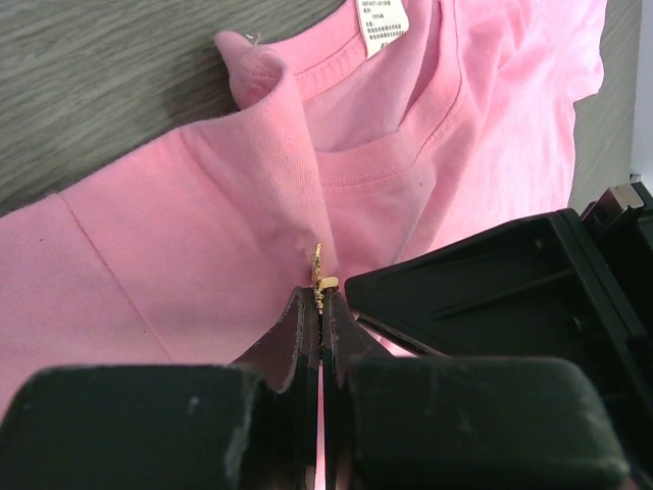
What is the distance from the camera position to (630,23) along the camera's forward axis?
476 mm

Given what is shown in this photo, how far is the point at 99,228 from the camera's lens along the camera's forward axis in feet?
0.408

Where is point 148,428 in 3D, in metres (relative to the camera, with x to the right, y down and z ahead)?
(-0.014, 0.014, 0.031)

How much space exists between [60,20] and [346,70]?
0.364ft

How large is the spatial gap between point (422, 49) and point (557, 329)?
0.150 meters

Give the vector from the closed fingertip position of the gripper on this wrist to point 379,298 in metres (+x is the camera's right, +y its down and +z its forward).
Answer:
(0.023, 0.001, 0.002)

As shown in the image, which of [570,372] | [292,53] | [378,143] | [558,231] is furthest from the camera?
[378,143]

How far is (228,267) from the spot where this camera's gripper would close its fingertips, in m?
0.036

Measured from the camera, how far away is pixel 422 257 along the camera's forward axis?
155 millimetres

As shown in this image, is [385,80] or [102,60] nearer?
[102,60]

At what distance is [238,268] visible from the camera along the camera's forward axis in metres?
0.155

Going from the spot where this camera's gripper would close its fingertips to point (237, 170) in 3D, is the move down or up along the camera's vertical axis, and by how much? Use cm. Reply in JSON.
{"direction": "up", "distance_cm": 4.4}

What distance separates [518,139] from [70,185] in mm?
308

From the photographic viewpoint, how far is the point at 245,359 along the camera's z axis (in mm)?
82

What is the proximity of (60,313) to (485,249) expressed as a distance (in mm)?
145

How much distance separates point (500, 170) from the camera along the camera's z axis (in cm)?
30.4

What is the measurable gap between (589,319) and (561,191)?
316 millimetres

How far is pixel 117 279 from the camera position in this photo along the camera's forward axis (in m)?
0.130

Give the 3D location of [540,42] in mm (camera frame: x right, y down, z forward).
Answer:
(166, -160, 309)

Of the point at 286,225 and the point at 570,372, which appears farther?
the point at 286,225

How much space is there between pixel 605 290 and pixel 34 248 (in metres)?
0.171

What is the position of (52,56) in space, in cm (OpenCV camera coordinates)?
(-7.7, -5.3, 11.1)

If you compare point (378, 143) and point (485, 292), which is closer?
point (485, 292)

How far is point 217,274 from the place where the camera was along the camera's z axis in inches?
5.96

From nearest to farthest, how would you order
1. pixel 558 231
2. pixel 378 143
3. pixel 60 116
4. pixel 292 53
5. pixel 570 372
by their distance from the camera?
1. pixel 570 372
2. pixel 60 116
3. pixel 558 231
4. pixel 292 53
5. pixel 378 143

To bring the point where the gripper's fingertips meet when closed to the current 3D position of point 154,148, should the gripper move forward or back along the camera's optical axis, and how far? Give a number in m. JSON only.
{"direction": "back", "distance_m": 0.018}

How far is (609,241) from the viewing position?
0.444 ft
